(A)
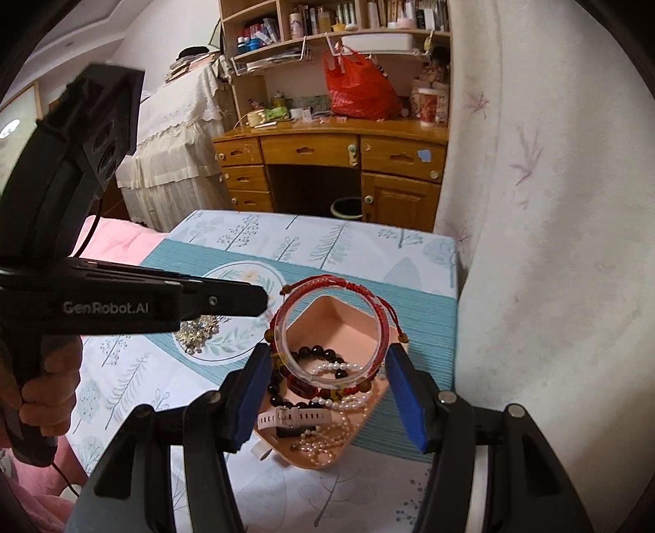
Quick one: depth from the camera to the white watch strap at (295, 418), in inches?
7.9 inches
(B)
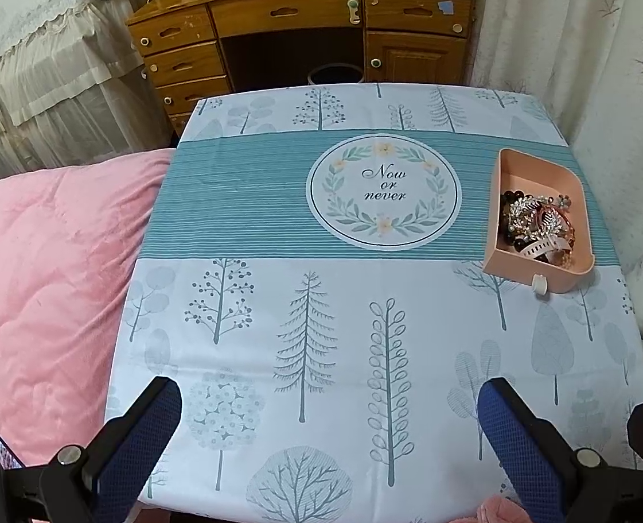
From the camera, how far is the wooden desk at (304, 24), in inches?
37.9 inches
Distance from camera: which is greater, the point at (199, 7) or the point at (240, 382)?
the point at (199, 7)
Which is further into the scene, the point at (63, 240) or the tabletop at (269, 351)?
the point at (63, 240)
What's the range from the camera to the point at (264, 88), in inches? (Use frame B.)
56.1 inches
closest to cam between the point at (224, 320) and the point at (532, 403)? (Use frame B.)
the point at (532, 403)
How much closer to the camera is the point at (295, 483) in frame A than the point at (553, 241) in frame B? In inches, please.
5.2 inches
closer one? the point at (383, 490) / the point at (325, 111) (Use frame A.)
the point at (383, 490)
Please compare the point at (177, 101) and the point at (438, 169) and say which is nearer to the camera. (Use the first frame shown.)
the point at (438, 169)
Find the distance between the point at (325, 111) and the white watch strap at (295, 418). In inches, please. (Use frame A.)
54.4 inches
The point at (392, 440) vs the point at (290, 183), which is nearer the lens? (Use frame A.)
the point at (392, 440)
